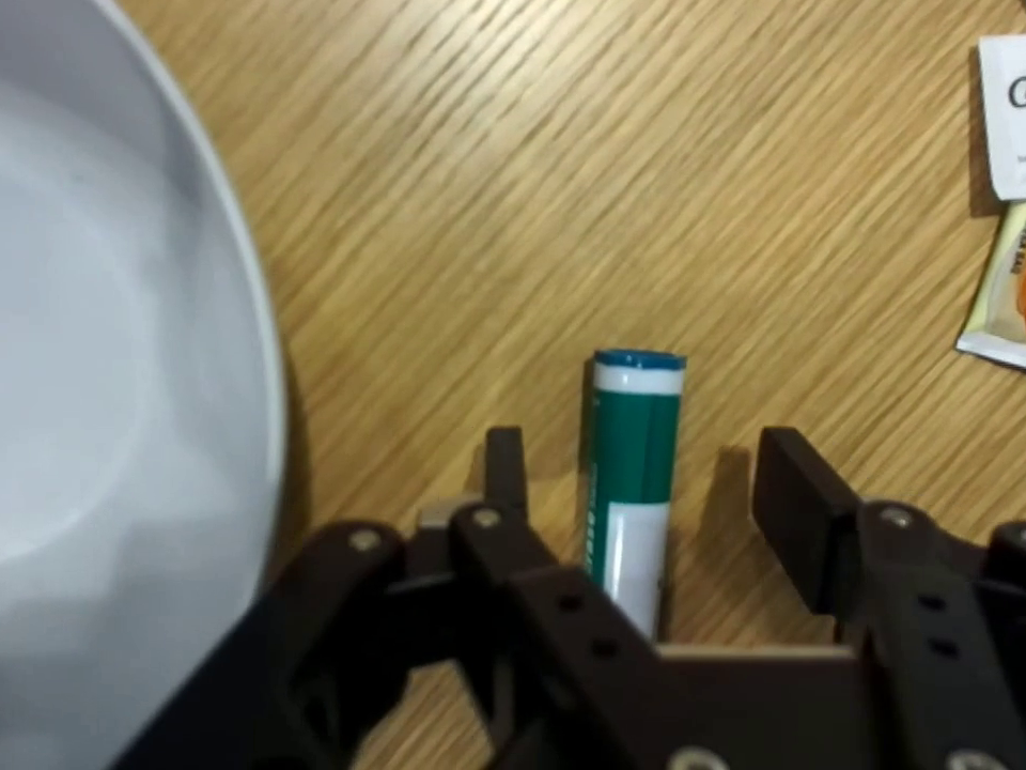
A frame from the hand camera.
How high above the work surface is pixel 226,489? About 0.027 m
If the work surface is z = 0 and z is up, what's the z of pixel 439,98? About 0.000 m
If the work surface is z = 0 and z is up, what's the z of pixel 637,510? About 0.015 m
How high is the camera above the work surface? About 0.172 m
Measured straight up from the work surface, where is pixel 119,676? About 0.031 m
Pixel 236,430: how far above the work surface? About 0.027 m
